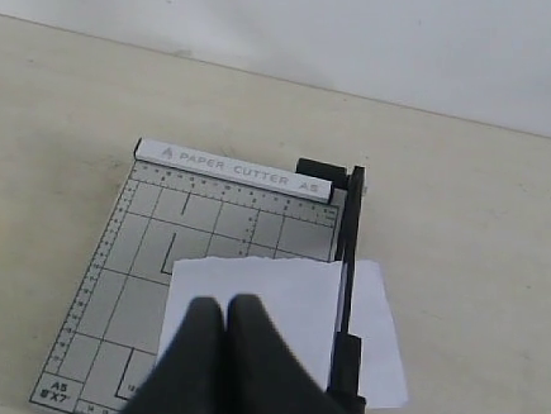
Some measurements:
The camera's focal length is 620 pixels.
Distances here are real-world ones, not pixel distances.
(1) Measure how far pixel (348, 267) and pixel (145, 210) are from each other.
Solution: 16.8 centimetres
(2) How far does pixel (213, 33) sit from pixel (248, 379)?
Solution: 54.4 centimetres
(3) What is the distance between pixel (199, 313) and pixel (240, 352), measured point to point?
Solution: 1.5 centimetres
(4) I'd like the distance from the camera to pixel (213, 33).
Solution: 59.4 centimetres
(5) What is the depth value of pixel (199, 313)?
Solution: 10.8 centimetres
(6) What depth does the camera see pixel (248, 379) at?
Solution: 8.8 centimetres
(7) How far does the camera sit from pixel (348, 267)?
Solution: 42.7 centimetres
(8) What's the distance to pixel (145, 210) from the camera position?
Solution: 48.9 centimetres
